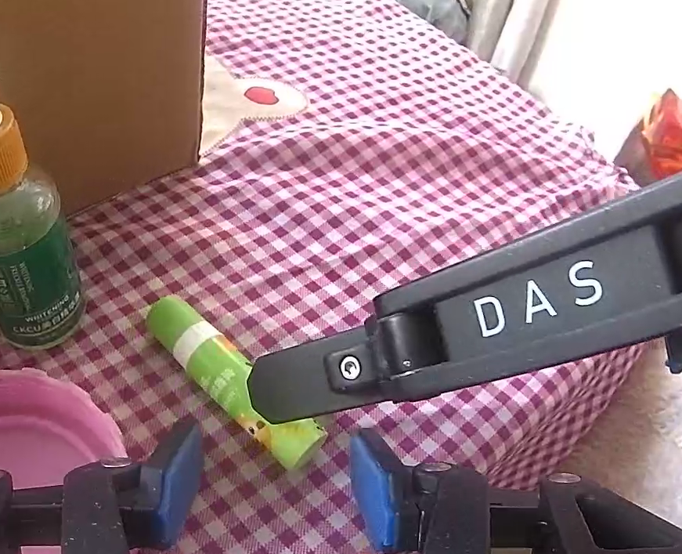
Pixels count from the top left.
the surface at <205, 468> depth from viewpoint (mm) = 154
the surface at <385, 492> distance to camera (mm) = 102
distance camera to the surface at <152, 417> (mm) = 160
3D dist the surface at <386, 77> to the surface at <572, 157> (mm) = 104
